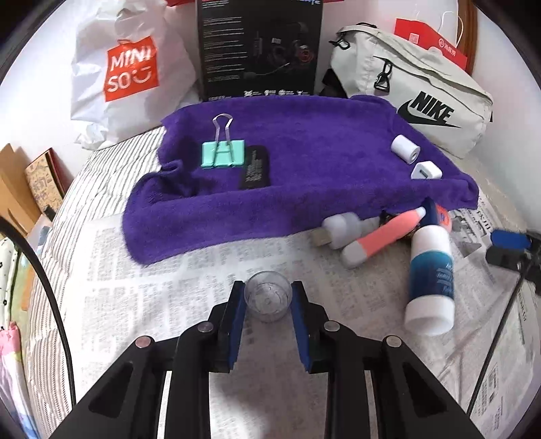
From where this photo was taken, how far away is point (x=261, y=196)?
(1) 4 cm (2) 2 cm (3) 7 cm (4) 13 cm

(4) 13 cm

the depth at point (x=306, y=341)?
(1) 2 cm (2) 4 cm (3) 1 cm (4) 7 cm

(4) 7 cm

Determine whether point (x=426, y=141) or point (x=357, y=309) is closer to the camera.
(1) point (x=357, y=309) (2) point (x=426, y=141)

(1) point (x=357, y=309)

Please tell me whether point (x=314, y=309) or point (x=220, y=61) is farther from the camera.
(1) point (x=220, y=61) (2) point (x=314, y=309)

(1) point (x=220, y=61)

Straight-line distance, point (x=357, y=309) to point (x=314, y=309)?
(1) 3 cm (2) 5 cm (3) 7 cm

(2) 5 cm

Work out how far point (x=152, y=327) is from the camera's viewpoint.
(1) 11 cm (2) 42 cm (3) 21 cm (4) 6 cm

(1) 11 cm

